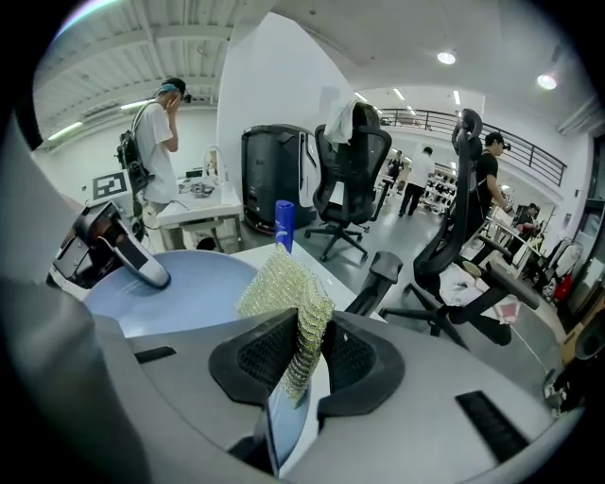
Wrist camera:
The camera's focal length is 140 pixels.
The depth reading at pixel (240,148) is 1.28 m.
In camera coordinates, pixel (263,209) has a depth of 1.35 m.
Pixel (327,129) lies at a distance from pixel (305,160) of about 0.67 m.
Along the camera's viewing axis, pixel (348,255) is 1.33 m out.
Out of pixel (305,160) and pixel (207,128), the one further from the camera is pixel (207,128).
